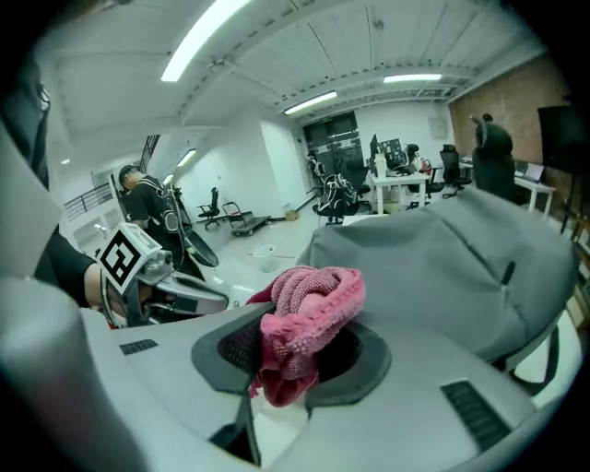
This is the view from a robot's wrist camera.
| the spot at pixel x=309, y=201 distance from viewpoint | 4.526 m. |
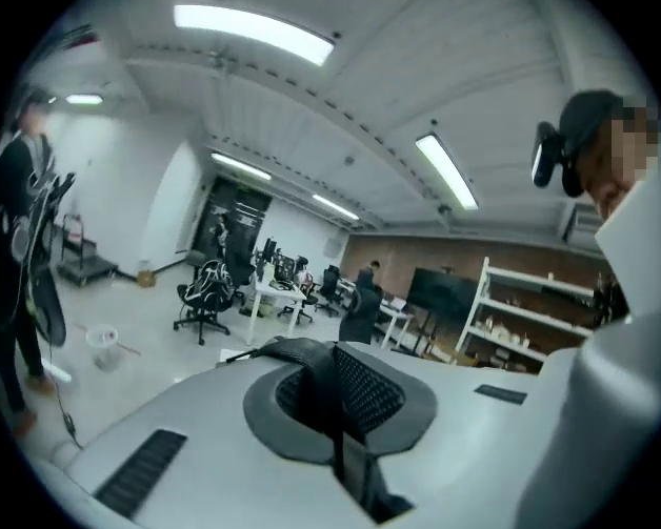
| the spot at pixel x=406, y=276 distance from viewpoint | 3.504 m. |
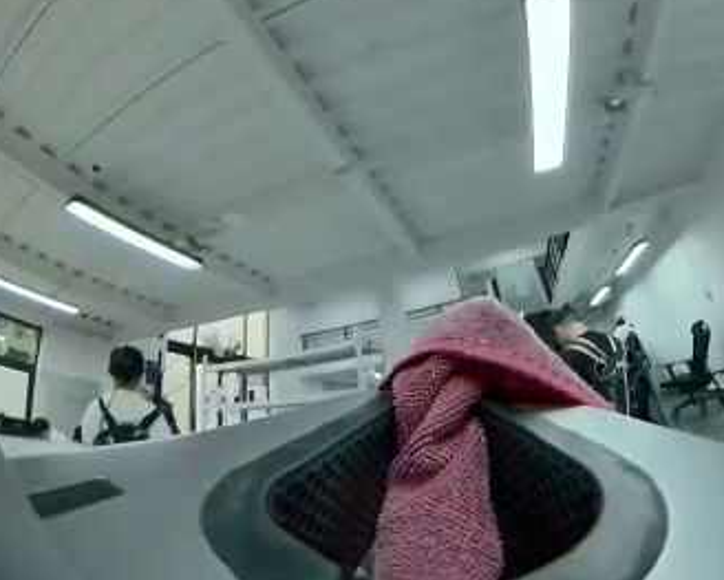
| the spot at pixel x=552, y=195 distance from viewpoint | 2.851 m. |
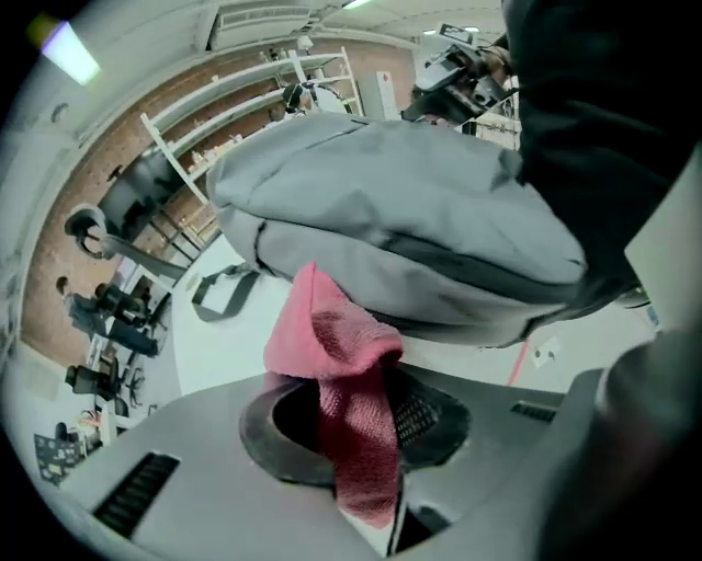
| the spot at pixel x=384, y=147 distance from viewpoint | 0.176 m. |
